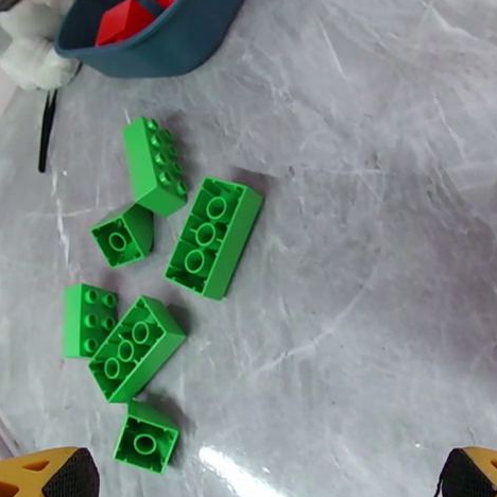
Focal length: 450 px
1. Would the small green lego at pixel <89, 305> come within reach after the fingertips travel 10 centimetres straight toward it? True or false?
false
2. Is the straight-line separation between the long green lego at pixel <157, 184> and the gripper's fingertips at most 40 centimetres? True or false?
true
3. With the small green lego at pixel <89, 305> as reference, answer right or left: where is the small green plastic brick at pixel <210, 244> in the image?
right
